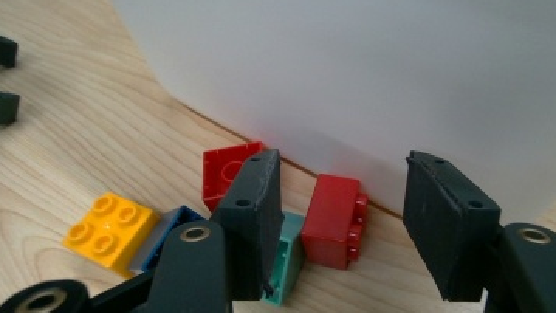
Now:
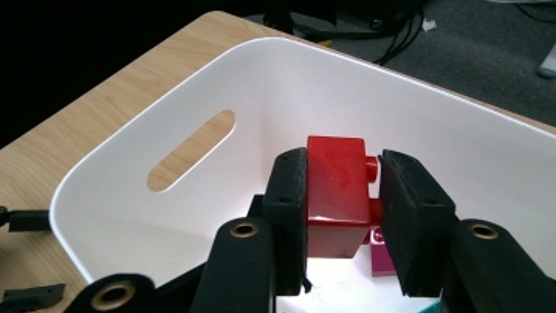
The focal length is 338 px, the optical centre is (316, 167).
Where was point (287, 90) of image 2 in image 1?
out of view
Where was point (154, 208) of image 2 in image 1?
out of view
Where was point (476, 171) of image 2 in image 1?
out of view
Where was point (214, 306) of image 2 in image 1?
on the gripper
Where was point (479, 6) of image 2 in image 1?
out of view
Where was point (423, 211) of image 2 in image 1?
on the gripper
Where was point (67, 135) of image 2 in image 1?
out of view
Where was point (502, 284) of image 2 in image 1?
on the gripper
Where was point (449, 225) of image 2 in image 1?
on the gripper
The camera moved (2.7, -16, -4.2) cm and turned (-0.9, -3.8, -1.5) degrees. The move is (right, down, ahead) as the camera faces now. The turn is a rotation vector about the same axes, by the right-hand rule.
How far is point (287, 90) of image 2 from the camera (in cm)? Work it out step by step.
Same point in image 1: out of view, so can't triangulate
Depth ≈ 26.7 cm
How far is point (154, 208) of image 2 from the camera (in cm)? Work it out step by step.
Same point in image 1: out of view, so can't triangulate
Depth ≈ 24.0 cm
